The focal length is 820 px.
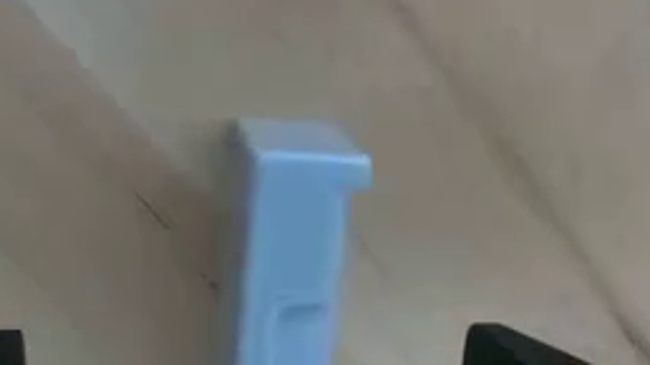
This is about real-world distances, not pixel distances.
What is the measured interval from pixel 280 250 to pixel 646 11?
0.260 feet

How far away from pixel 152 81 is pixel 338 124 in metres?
0.033

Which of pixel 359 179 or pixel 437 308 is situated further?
pixel 437 308

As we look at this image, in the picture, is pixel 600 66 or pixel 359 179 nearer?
pixel 359 179

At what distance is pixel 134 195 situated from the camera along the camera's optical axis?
143 mm

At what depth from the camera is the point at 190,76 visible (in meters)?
0.140

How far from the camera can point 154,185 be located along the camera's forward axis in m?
0.143

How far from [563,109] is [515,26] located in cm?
1.7

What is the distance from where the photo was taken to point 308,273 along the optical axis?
0.114 m

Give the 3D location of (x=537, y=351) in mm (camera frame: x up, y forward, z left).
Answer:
(-20, 100, -24)

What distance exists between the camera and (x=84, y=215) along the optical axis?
142 millimetres

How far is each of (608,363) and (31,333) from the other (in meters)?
0.108

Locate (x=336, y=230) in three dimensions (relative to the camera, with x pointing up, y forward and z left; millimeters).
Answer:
(-7, 114, -1)

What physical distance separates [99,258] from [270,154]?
0.049 m

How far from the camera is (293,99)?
14.4cm

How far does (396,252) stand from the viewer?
0.152 m

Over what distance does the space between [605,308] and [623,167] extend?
2.6 centimetres

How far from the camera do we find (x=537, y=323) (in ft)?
0.519

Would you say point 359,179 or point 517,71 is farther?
point 517,71

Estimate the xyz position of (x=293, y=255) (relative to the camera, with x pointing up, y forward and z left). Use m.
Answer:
(-0.010, 0.113, 0.005)

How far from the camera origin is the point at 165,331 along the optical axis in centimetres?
14.8
